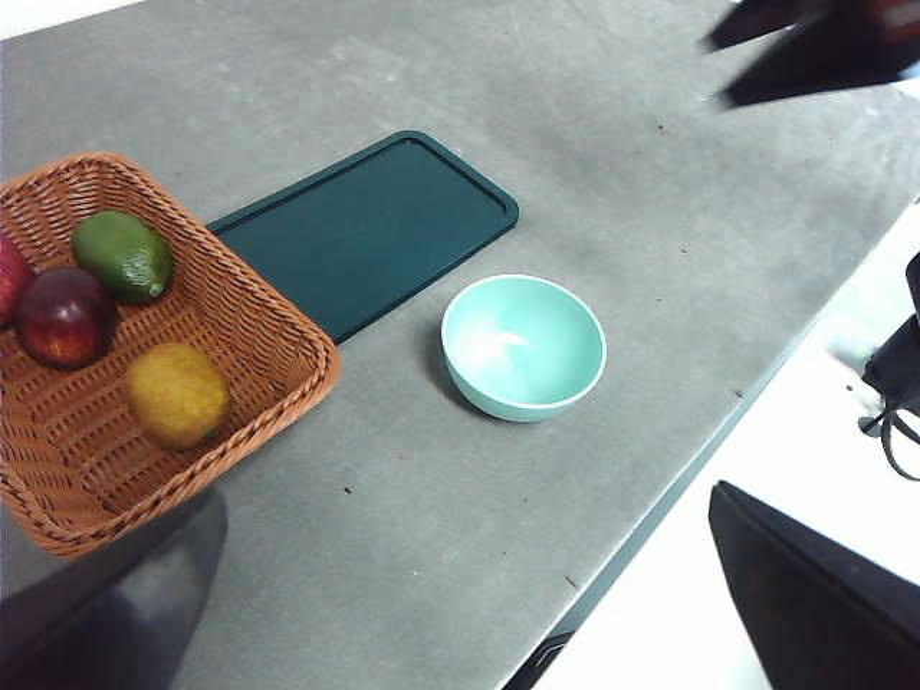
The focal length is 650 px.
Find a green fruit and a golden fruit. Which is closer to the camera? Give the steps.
Green fruit: at (124, 255), depth ≈ 45.3 cm
Golden fruit: at (176, 396), depth ≈ 40.1 cm
Compare the depths: 40.1 < 45.3
Closer: golden fruit
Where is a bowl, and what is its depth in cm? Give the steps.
Pixel: (522, 347)
Edges: (451, 380), (590, 310)
Apparent size = √((590 - 451)² + (380 - 310)²) = 156 px
Real size ≈ 11.8 cm
Depth = focal length × real size / apparent size = 650 × 11.8 / 156 = 49.2 cm
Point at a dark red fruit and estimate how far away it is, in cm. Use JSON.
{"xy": [65, 316], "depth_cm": 41.7}
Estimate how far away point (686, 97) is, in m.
0.79
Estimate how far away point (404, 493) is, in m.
0.44
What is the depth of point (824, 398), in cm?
53.6
